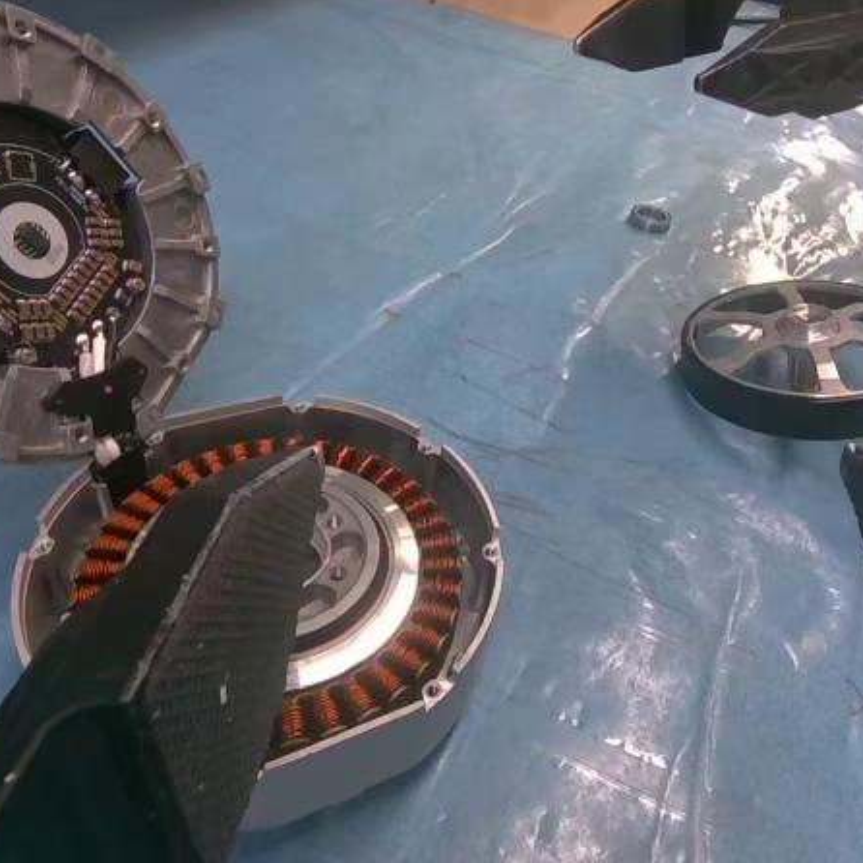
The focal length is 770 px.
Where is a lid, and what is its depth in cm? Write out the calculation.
Location: (45, 219)
Edge pixels: (51, 22), (51, 457)
Apparent size = 457 - 22 = 435 px
True size: about 9.0 cm
Depth = focal length * true size / apparent size = 770 * 9.0 / 435 = 15.9 cm
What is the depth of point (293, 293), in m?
0.290
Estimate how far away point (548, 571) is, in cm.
20.3
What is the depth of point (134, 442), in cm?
17.0
